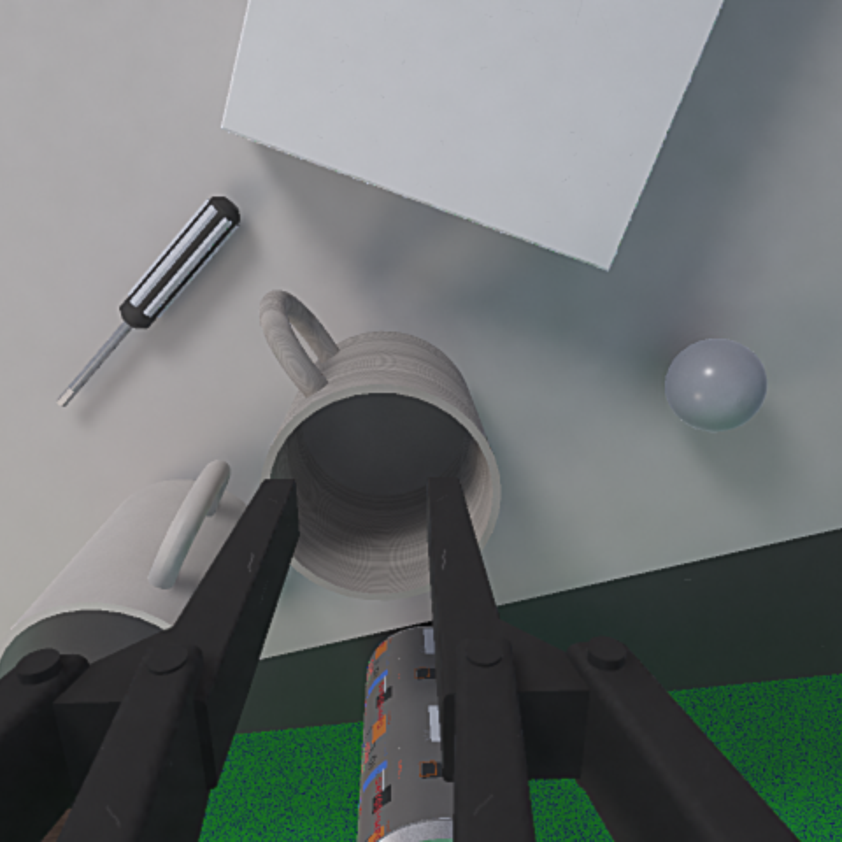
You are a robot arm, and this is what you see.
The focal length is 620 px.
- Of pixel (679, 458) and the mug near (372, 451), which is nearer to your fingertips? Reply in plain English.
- That's the mug near (372, 451).
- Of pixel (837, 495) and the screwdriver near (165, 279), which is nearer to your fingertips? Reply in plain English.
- That's the screwdriver near (165, 279).
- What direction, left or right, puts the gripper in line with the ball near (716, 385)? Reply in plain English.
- Easy: right.
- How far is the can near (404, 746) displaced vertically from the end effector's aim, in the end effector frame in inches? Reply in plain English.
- Move 6.3 inches down.
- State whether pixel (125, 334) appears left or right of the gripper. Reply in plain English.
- Pretty sure it's left.
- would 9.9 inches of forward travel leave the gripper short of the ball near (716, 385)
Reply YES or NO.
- NO.
